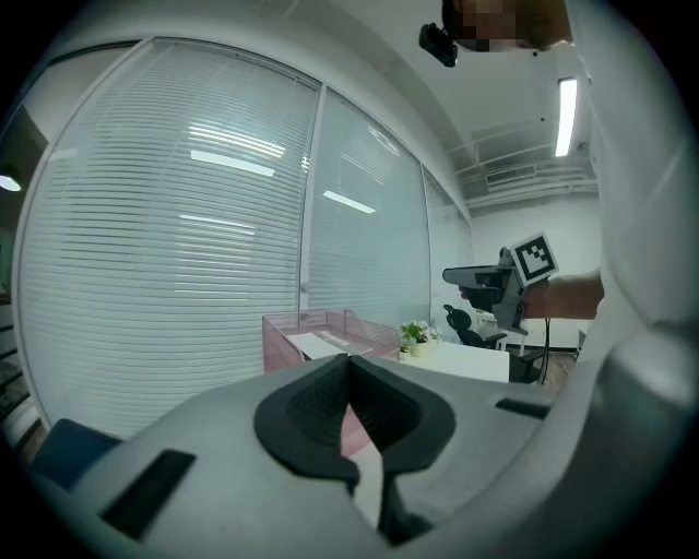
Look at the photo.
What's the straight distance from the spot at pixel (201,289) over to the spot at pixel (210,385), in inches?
11.7 inches
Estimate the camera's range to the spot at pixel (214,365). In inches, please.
14.9 inches
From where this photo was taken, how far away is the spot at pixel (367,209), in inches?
32.9 inches
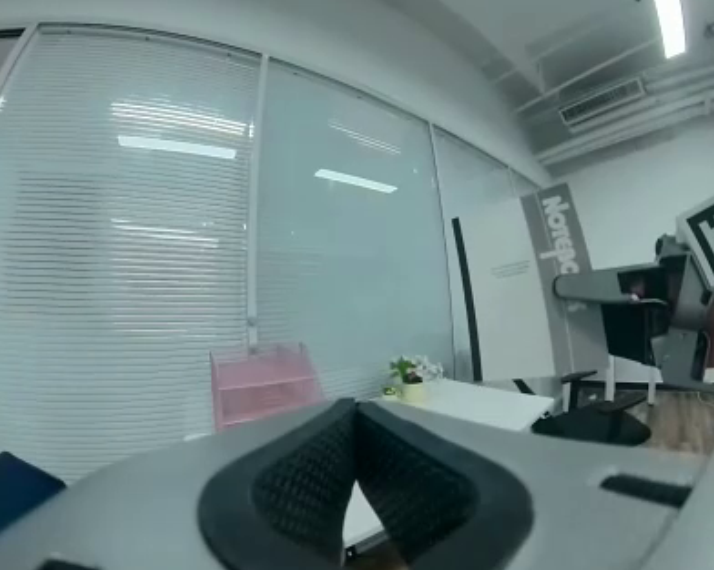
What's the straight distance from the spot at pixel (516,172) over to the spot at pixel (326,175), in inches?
86.3 inches
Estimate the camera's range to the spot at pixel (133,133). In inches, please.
29.1 inches
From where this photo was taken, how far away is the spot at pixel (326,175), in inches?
46.1 inches
